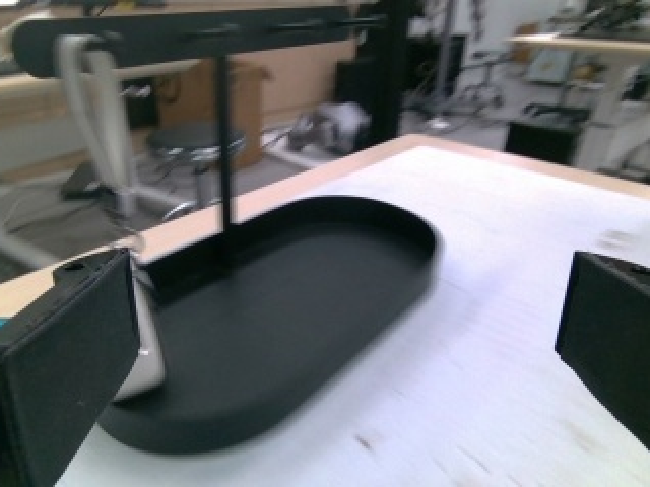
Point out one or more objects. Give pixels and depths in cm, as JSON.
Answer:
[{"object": "tray", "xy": [330, 295], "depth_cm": 34.2}]

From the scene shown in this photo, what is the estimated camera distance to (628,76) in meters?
1.674

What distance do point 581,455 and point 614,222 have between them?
328 mm

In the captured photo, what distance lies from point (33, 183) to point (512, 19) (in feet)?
12.767

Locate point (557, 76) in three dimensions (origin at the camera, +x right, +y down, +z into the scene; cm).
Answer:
(214.9, -155.4, 417.7)

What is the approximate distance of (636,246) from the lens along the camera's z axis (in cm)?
43.1

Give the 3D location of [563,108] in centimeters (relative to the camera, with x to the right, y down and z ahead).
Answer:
(168.6, -95.7, 319.5)

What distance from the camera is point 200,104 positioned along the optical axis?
2.093 m

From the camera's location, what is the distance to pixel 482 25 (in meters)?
3.941

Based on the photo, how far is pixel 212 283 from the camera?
1.147 feet

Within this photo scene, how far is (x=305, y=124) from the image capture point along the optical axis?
105.24 inches

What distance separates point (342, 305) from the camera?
1.091ft

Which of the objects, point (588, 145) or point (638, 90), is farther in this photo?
point (638, 90)

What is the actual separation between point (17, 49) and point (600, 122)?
212.3 centimetres

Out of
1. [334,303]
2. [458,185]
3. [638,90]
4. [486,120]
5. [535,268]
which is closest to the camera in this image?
[334,303]

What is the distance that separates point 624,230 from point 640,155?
94.86 inches

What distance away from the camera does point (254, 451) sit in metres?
0.223

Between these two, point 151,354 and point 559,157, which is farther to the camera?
point 559,157
